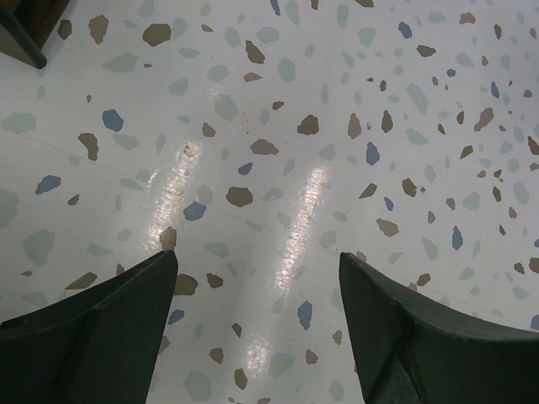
How far should the hand move laterally to line up with the dark brown wooden desk organiser seen at [29, 21]?
Answer: 0.143 m left
How much reach is still needed along the approach axis to get level with the dark brown wooden desk organiser seen at [29, 21]?
Answer: about 0.140 m
